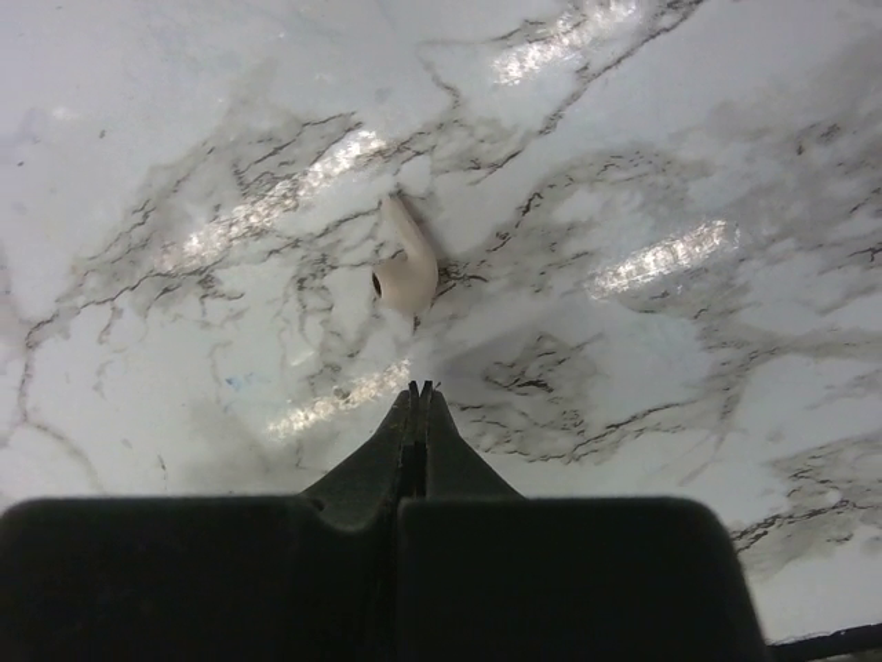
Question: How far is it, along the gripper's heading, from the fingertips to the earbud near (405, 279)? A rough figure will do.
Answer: 3 centimetres forward.

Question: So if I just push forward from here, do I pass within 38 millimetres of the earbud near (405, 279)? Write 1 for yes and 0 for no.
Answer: 1

